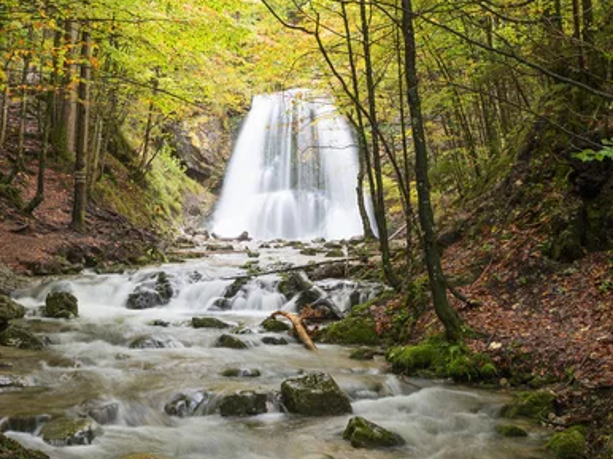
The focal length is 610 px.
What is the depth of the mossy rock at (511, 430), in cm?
581.2
